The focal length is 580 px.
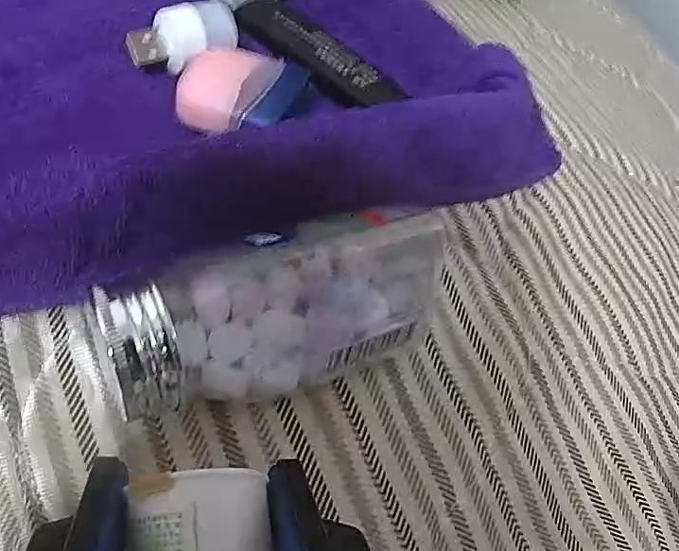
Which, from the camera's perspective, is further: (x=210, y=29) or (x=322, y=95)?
(x=322, y=95)

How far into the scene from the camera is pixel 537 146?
0.698 ft

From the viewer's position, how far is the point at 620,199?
240 millimetres

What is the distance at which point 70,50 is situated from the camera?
17.8 cm

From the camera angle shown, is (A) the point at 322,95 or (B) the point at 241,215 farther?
(A) the point at 322,95

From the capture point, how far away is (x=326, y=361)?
0.125m

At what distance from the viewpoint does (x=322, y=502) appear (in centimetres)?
12.8

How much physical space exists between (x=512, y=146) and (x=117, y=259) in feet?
0.434

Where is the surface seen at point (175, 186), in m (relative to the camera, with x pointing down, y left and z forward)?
(-0.020, 0.035, 0.123)

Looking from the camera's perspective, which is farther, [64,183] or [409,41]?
[409,41]

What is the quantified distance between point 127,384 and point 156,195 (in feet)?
0.142

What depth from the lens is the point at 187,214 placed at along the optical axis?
13.2cm

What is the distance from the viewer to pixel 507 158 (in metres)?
0.192

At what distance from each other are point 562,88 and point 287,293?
23.2 centimetres

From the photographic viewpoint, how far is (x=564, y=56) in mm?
304

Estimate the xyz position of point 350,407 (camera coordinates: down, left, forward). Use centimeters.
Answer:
(3.3, -0.3, 14.4)

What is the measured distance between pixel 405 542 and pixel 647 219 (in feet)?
0.626

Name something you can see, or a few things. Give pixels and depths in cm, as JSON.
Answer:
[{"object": "purple towel", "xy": [17, 146], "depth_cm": 14.9}]
